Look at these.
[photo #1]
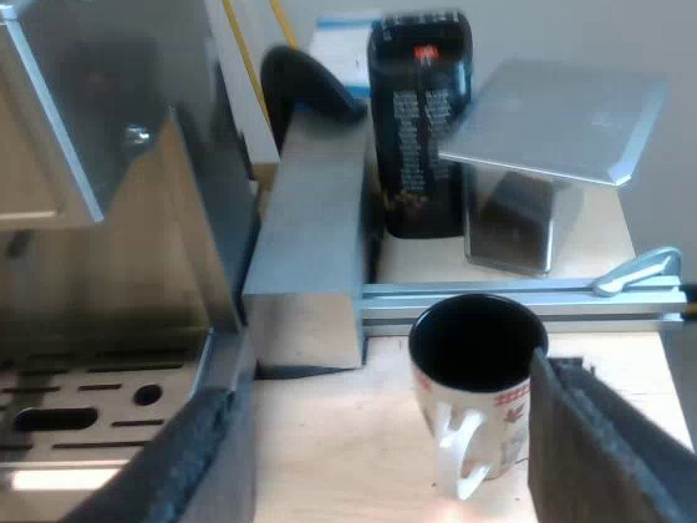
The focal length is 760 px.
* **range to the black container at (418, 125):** 61.7 centimeters
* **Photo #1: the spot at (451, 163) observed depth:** 63.9 centimeters
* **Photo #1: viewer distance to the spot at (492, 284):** 59.3 centimeters
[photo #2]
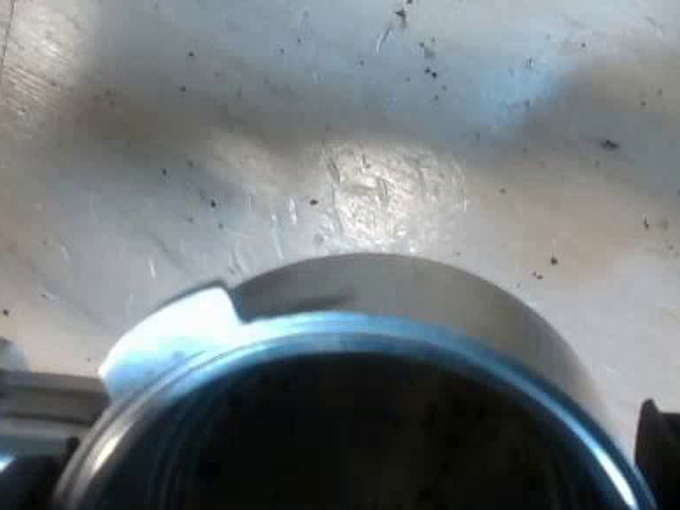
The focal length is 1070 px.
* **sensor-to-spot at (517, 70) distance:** 23.4 centimeters
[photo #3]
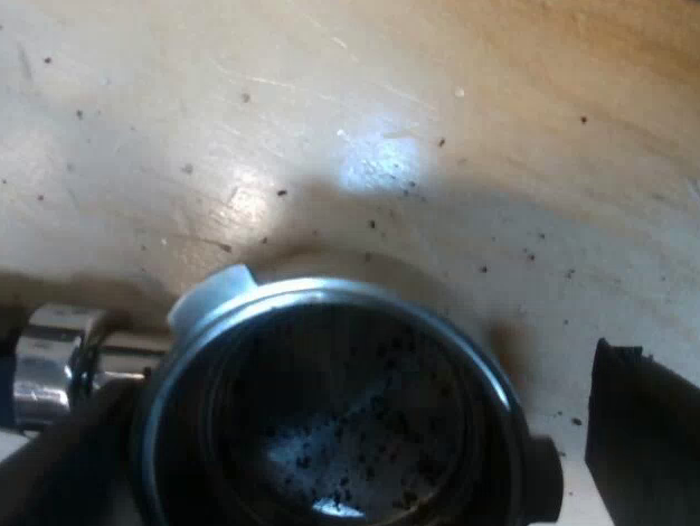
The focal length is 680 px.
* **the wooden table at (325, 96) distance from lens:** 12.5 centimeters
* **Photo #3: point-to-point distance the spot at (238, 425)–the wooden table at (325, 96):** 6.2 centimeters
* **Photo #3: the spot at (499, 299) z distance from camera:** 12.9 centimeters
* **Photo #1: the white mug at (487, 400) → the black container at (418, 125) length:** 27.8 centimeters
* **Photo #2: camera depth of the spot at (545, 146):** 23.6 centimeters
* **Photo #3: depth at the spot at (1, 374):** 12.5 centimeters
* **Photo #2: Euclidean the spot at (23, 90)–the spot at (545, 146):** 13.3 centimeters
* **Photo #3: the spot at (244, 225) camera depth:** 13.5 centimeters
